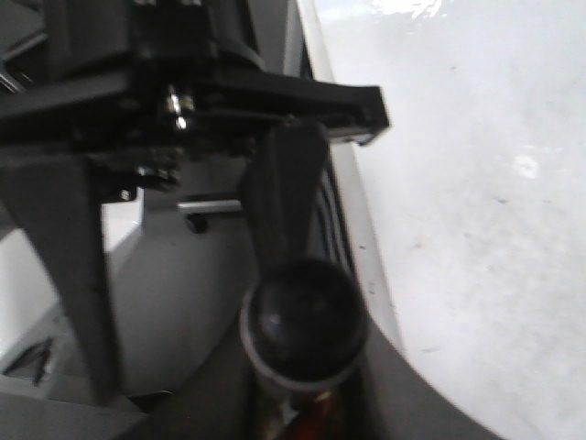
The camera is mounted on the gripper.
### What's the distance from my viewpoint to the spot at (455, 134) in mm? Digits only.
290

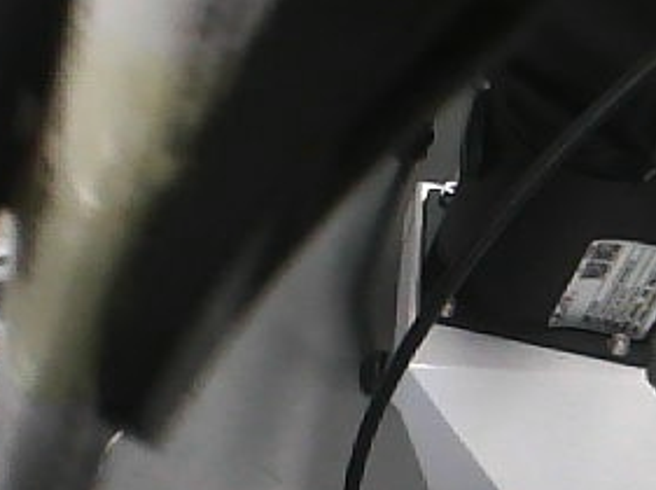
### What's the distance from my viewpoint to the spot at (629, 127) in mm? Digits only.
401

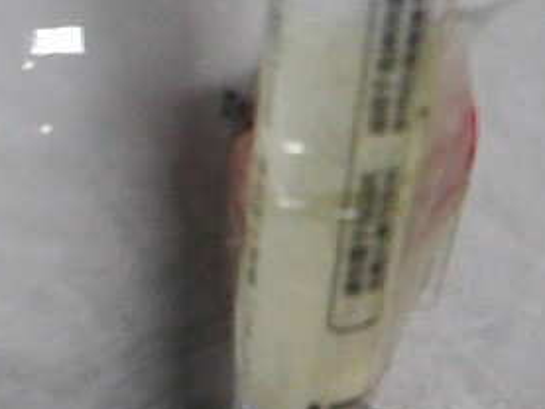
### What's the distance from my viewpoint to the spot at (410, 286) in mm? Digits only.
131

